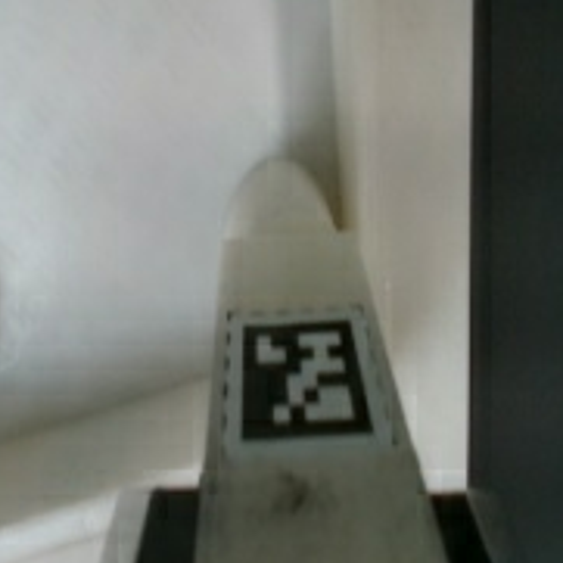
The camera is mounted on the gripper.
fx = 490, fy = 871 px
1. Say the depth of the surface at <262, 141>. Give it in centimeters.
Looks like 13.7 centimeters.
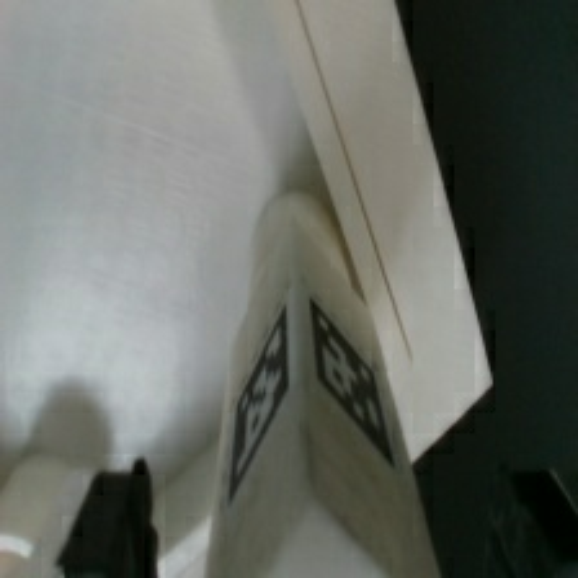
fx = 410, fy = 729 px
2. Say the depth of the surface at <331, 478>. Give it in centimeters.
Looks like 6.1 centimeters.
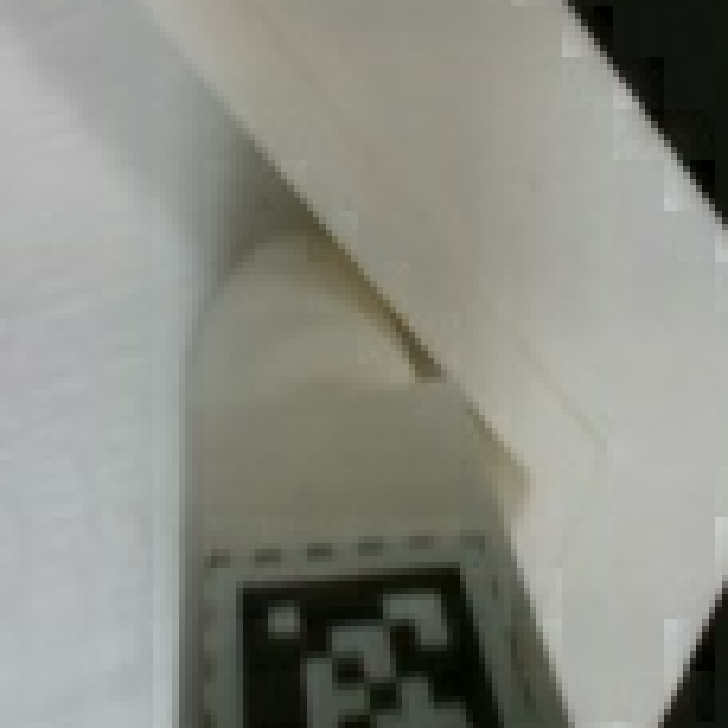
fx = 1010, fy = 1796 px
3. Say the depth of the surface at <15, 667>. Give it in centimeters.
Looks like 14.4 centimeters.
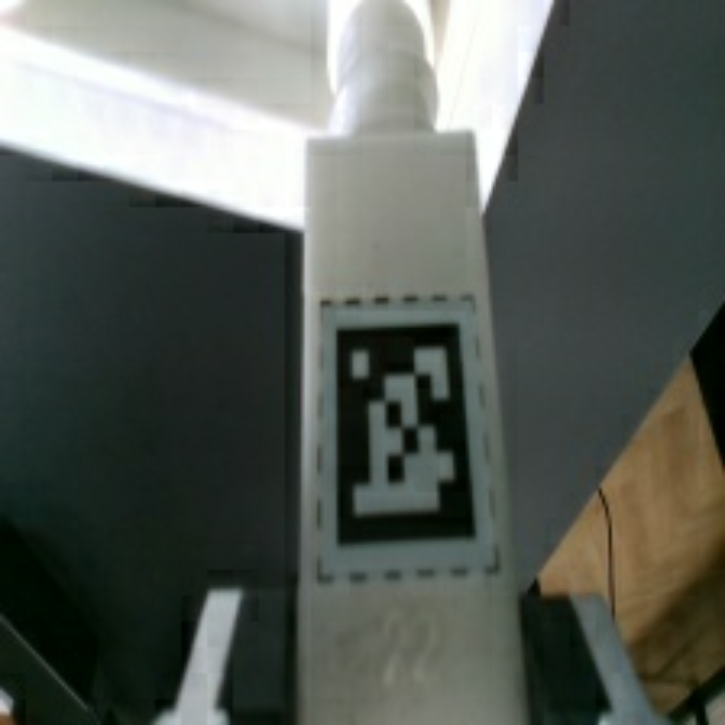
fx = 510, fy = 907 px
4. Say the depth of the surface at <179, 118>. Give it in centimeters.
Looks like 16.9 centimeters.
